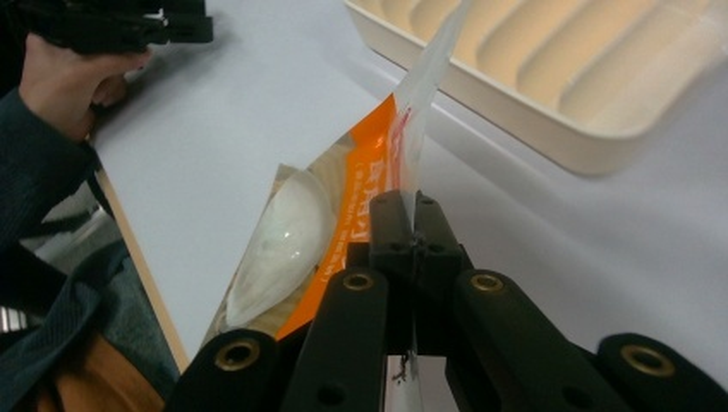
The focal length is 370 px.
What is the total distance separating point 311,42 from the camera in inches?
12.97

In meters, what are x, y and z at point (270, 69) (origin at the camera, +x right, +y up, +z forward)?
(-0.082, 0.121, 0.330)

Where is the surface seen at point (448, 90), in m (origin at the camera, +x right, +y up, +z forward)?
(0.056, 0.076, 0.244)

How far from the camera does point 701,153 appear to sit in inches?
7.58

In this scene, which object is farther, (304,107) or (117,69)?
(117,69)

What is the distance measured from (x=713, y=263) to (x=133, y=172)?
0.400 metres

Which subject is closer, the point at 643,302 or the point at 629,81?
the point at 643,302

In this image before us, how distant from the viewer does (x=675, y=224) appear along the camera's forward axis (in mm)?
183

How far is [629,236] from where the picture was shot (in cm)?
18.7

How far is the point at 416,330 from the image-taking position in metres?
0.083

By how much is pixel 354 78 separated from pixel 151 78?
231 millimetres

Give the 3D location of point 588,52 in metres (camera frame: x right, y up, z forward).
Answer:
(0.144, 0.098, 0.237)

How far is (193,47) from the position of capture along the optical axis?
1.266 ft

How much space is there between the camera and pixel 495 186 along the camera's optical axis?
0.220m

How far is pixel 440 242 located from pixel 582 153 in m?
0.136

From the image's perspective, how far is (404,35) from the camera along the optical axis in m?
0.225

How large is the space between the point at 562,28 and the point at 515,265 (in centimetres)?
16.2

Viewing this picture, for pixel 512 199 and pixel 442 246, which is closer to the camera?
pixel 442 246

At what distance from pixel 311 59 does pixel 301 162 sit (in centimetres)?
10.5

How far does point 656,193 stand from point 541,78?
0.321 ft

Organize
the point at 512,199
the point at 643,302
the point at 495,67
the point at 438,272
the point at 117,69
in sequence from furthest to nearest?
the point at 117,69 > the point at 495,67 > the point at 512,199 > the point at 643,302 > the point at 438,272

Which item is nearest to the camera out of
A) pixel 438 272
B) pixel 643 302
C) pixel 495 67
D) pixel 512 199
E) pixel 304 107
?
pixel 438 272

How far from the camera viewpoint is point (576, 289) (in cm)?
18.5
